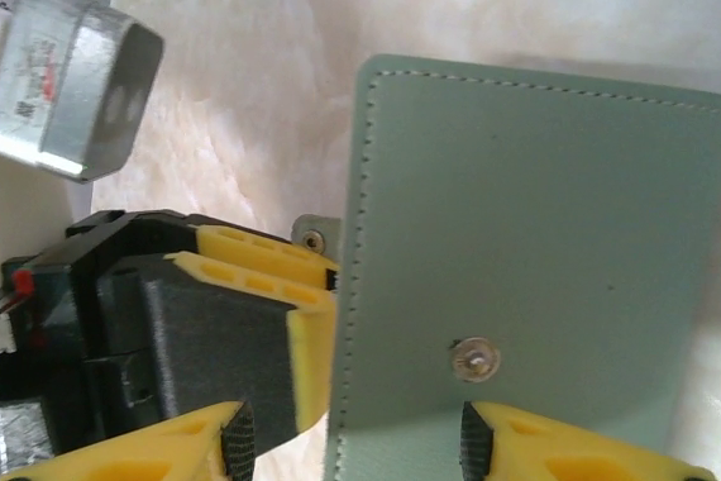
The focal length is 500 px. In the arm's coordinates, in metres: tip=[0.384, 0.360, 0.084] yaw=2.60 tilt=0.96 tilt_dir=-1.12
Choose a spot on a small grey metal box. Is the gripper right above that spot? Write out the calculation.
Small grey metal box: pixel (71, 81)
Going straight down, the gripper lands at: (380, 419)
Gap right in the picture ~ -0.060 m
Gap up in the picture ~ 0.072 m
Picture right, in the arm's axes = (cos(yaw), sin(yaw)) = (cos(2.60), sin(2.60)) = (-0.857, 0.516)
Picture up, in the arm's axes = (-sin(yaw), cos(yaw)) = (-0.516, -0.857)
Move = gap right * picture right + gap up * picture up = -0.060 * (-0.857, 0.516) + 0.072 * (-0.516, -0.857) = (0.014, -0.093) m
New position = tip + move = (0.384, 0.360) + (0.014, -0.093) = (0.398, 0.267) m
Distance to move = sqrt(0.014**2 + (-0.093)**2) = 0.094 m
Lined up (within 0.02 m)? 0.094 >= 0.02, so no
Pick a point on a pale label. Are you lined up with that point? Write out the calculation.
Pale label: pixel (42, 79)
Going straight down, the gripper lands at: (380, 419)
Gap right in the picture ~ -0.064 m
Gap up in the picture ~ 0.073 m
Picture right, in the arm's axes = (cos(yaw), sin(yaw)) = (cos(2.60), sin(2.60)) = (-0.857, 0.516)
Picture up, in the arm's axes = (-sin(yaw), cos(yaw)) = (-0.516, -0.857)
Move = gap right * picture right + gap up * picture up = -0.064 * (-0.857, 0.516) + 0.073 * (-0.516, -0.857) = (0.017, -0.096) m
New position = tip + move = (0.384, 0.360) + (0.017, -0.096) = (0.401, 0.264) m
Distance to move = sqrt(0.017**2 + (-0.096)**2) = 0.097 m
Lined up (within 0.02 m)? 0.097 >= 0.02, so no
